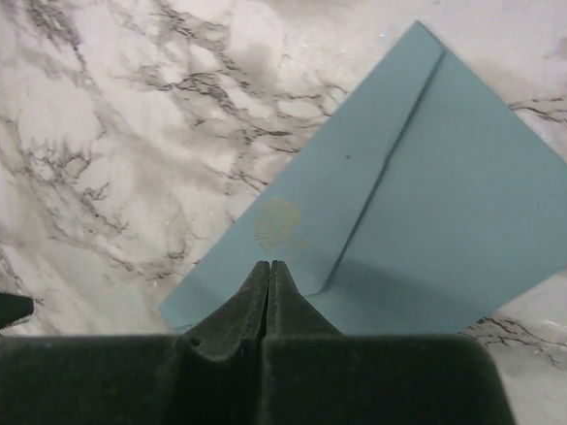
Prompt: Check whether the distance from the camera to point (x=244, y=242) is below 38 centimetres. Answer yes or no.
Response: Yes.

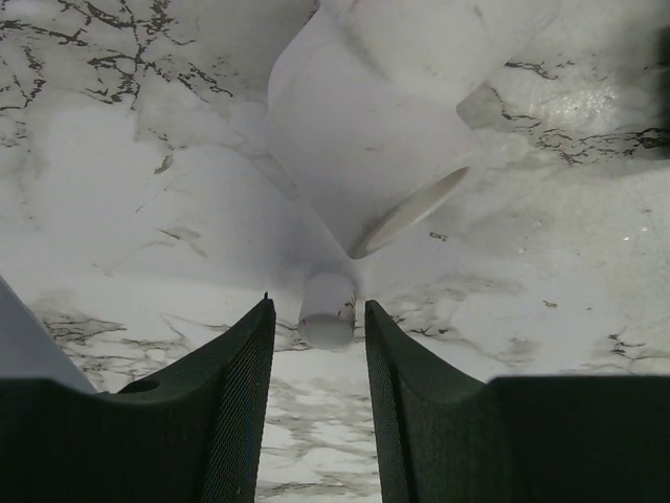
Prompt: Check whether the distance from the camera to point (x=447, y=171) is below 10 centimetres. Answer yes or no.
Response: Yes.

